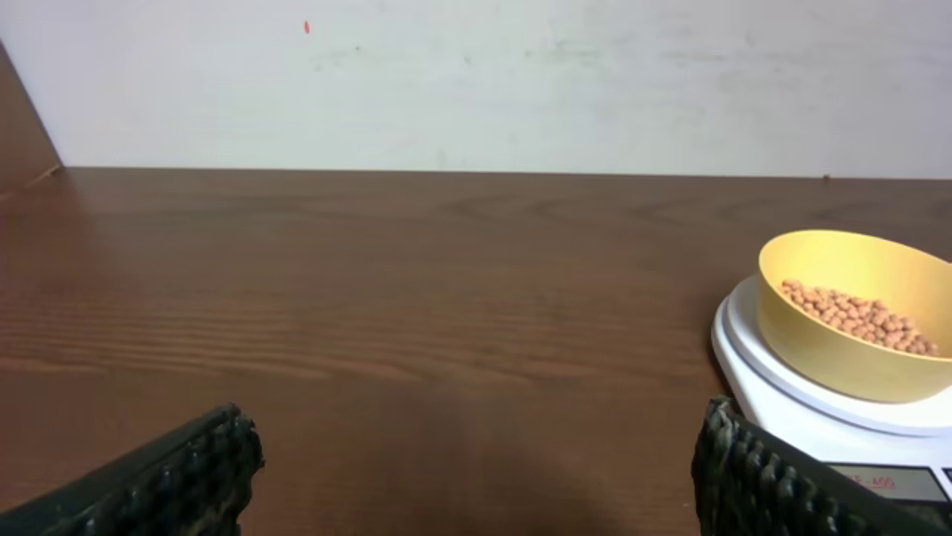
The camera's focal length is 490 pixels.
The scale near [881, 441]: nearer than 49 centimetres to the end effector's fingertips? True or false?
true

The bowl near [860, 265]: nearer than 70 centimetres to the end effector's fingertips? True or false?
true

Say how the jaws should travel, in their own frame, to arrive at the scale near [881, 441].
right 21.3 centimetres, down 12.1 centimetres, forward 11.7 centimetres

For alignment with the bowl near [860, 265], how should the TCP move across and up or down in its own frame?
right 24.9 centimetres, down 6.4 centimetres

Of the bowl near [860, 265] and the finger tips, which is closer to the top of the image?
the bowl near [860, 265]

